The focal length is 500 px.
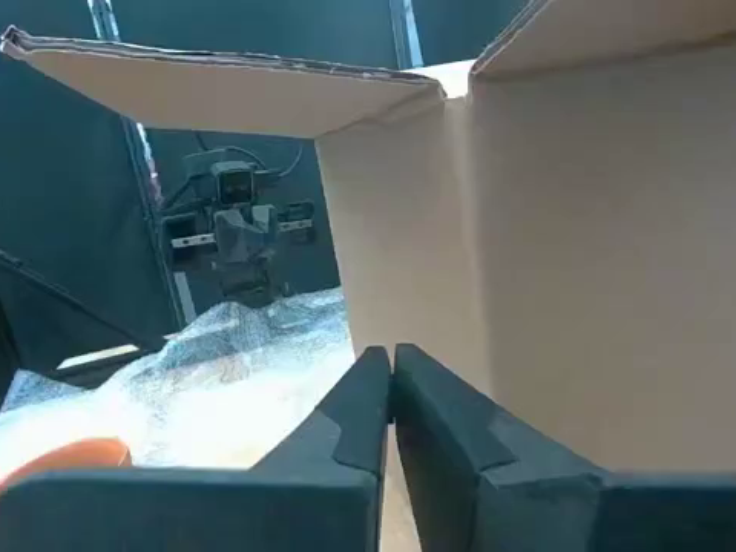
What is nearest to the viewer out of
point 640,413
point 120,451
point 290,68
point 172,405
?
point 290,68

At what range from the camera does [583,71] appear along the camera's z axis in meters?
0.152

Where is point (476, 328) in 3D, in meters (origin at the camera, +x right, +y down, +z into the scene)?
(0.035, 0.017, 0.164)

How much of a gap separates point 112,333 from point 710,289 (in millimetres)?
838

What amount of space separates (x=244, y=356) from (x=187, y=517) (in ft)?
2.322

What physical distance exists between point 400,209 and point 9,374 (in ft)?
2.683

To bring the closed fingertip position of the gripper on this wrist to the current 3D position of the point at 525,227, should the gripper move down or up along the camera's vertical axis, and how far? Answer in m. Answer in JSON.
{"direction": "up", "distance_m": 0.034}

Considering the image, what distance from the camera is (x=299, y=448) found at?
0.061 metres

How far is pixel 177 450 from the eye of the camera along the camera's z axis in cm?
49.9

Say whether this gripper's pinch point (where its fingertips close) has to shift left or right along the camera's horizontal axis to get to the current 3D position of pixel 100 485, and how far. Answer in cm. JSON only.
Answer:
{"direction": "left", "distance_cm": 2.3}

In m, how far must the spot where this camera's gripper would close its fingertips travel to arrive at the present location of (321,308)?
0.756

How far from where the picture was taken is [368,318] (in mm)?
252

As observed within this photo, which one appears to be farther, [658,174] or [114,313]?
[114,313]

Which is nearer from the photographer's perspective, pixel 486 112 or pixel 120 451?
pixel 486 112

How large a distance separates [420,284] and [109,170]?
2.410 ft

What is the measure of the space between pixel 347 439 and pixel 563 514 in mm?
29

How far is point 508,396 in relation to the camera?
168 mm

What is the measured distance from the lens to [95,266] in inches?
30.78

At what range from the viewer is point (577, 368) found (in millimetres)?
170

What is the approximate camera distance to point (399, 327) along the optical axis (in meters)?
0.219

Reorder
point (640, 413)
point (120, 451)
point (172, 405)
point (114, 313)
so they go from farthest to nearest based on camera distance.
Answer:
point (114, 313)
point (172, 405)
point (120, 451)
point (640, 413)

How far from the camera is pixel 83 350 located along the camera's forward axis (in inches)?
31.49

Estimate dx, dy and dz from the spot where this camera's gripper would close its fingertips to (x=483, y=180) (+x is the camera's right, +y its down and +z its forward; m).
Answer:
(0.030, -0.047, 0.040)

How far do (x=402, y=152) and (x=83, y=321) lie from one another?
0.785 meters

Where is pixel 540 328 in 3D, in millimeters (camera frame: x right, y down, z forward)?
(56, 17, 165)

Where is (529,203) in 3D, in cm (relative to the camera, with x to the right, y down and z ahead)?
(4.9, -2.2, 15.4)

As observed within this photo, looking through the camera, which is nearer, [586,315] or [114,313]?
[586,315]
